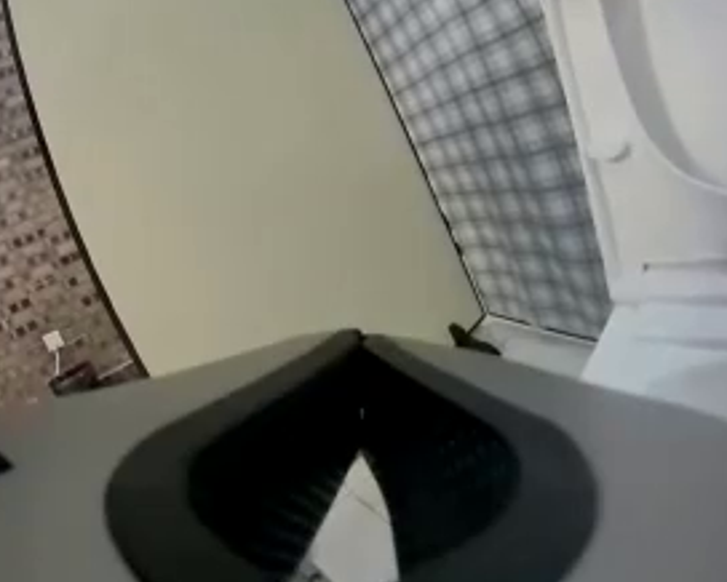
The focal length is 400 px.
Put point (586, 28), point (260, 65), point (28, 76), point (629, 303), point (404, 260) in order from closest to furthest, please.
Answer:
point (586, 28) < point (629, 303) < point (28, 76) < point (260, 65) < point (404, 260)

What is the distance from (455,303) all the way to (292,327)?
51.9 centimetres

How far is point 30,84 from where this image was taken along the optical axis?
554 millimetres

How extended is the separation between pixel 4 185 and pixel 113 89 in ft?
5.62

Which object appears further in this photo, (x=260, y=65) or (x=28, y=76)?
(x=260, y=65)

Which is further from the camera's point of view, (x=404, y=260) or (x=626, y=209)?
(x=404, y=260)

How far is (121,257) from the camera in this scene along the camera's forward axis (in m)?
0.71

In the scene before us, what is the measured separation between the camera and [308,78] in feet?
2.94

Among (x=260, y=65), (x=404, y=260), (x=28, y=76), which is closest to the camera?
(x=28, y=76)

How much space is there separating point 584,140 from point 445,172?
70.8cm

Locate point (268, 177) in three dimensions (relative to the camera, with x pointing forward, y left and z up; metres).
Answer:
(0.866, 0.214, 0.245)

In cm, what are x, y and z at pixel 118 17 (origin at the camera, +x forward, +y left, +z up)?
(62.0, 52.5, 53.0)

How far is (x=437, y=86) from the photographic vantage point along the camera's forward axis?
0.87 m

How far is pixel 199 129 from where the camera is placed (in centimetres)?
76.2

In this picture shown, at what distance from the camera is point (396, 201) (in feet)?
3.55

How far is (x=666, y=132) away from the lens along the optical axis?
1.082 feet

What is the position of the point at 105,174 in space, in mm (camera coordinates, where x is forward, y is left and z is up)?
(668, 494, 190)

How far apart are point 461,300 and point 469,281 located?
6.5 cm

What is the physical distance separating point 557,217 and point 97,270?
3.001 feet

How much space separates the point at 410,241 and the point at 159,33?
2.701 ft

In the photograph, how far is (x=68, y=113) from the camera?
607 mm

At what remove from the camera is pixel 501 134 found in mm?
800

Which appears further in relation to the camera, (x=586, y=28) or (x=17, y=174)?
(x=17, y=174)
